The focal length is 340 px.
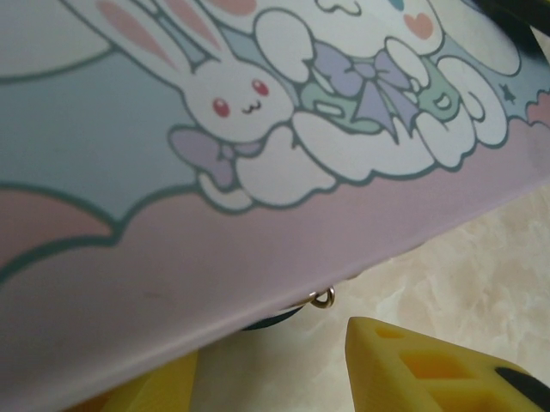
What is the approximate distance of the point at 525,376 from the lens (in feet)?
0.203

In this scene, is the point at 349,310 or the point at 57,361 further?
the point at 349,310

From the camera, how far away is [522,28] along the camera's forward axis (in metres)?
0.084

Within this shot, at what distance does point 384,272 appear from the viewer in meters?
0.144

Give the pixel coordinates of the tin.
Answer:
(257, 197)

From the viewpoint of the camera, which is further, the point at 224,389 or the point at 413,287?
the point at 413,287

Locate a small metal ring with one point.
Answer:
(322, 299)

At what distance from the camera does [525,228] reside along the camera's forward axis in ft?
0.699

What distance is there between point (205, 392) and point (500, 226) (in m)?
0.191

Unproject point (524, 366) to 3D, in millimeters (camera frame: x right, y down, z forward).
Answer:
(130, 80, 170)

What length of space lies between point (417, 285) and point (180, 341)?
0.431 ft

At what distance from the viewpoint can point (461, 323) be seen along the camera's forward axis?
157 mm

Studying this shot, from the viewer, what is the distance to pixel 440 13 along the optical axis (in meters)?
0.072

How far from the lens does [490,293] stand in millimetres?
174

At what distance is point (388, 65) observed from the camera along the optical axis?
0.063 m

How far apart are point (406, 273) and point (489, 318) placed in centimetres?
5.9

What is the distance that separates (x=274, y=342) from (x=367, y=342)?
0.043 metres

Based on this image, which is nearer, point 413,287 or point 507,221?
point 413,287

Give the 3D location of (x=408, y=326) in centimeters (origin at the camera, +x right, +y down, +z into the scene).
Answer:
(5.8, 4.9, 14.0)
